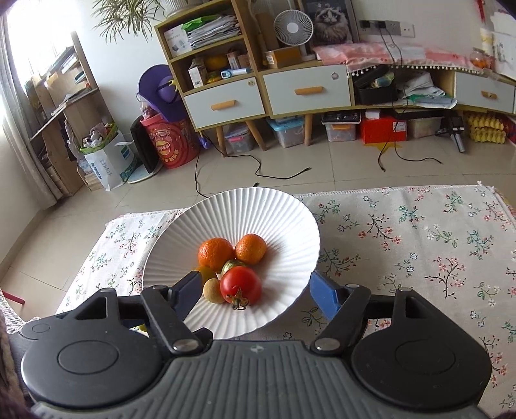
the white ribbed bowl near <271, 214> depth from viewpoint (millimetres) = 297
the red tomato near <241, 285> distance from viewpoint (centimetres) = 20.5
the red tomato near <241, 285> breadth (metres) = 0.037
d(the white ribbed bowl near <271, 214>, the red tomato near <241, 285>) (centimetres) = 11.6
